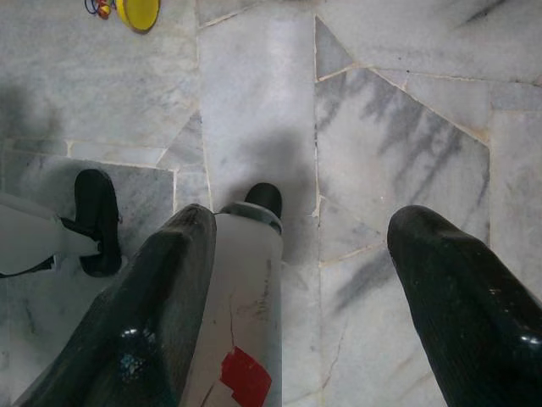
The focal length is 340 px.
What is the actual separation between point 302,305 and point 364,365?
16.9cm

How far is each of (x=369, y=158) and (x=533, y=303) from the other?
1.905 feet

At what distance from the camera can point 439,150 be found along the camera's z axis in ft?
2.02

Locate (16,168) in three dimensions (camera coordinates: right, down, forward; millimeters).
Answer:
(-470, -61, 644)

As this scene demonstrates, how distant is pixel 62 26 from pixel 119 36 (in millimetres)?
105

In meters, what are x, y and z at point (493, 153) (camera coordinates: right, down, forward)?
(0.410, -0.086, 0.617)

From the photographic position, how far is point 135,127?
625 millimetres

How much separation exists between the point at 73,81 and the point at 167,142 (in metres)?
0.20

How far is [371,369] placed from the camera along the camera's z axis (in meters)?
0.65

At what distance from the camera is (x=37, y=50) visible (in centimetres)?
62.0

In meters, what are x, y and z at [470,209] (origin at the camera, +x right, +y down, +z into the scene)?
(0.373, 0.015, 0.626)

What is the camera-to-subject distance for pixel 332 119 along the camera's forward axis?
0.61 meters

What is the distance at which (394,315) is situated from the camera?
643 mm

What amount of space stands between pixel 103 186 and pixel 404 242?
0.63 metres

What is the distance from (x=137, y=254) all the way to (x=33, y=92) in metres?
0.72

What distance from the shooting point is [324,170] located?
0.62 m

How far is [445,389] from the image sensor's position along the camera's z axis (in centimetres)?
7.1

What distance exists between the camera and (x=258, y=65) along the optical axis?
0.61m
